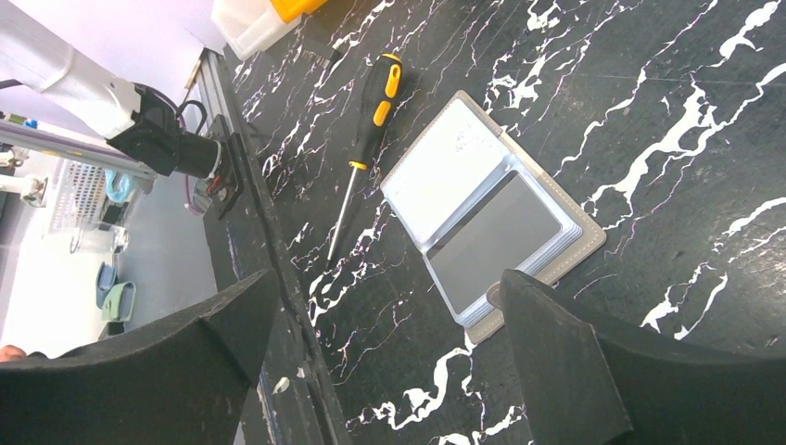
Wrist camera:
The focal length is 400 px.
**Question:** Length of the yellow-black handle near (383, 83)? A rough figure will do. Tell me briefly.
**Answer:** Looks like 4 inches.

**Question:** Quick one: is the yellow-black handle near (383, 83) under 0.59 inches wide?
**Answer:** No.

